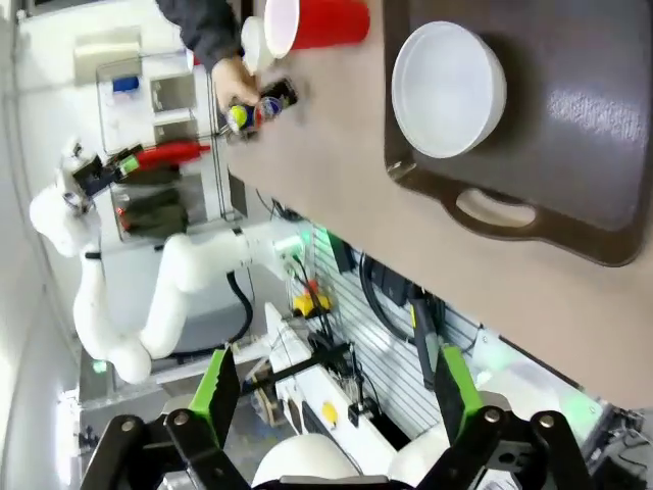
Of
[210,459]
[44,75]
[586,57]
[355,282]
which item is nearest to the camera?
[210,459]

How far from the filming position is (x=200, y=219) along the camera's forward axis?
4354 millimetres

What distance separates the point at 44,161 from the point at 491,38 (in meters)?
4.424

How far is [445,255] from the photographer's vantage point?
0.398m

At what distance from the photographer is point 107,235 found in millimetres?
3853

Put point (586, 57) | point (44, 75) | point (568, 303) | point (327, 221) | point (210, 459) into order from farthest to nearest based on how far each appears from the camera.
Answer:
point (44, 75)
point (327, 221)
point (568, 303)
point (586, 57)
point (210, 459)

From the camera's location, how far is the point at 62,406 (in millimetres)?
3057

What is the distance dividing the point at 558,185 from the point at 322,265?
79.7 centimetres

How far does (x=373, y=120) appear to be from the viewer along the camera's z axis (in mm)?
445

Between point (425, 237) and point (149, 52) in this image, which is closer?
point (425, 237)

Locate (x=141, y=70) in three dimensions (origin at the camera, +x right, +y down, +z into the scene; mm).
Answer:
(-2070, -1981, 3324)

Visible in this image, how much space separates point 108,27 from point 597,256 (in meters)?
4.488

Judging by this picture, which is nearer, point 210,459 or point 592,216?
point 210,459

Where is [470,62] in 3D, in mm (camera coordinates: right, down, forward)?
(126, -172, 289)

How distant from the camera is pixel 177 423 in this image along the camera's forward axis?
0.297 ft

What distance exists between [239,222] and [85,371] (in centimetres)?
311.8

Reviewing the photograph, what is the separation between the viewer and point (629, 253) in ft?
0.630

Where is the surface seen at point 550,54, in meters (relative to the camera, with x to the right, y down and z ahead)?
(0.168, -0.153, 0.221)

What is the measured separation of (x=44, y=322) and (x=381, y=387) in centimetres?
401.2

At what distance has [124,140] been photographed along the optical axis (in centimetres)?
352.4

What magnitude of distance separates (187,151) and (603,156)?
164.09 inches

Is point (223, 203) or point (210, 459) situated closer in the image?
point (210, 459)

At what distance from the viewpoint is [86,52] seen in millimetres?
2932
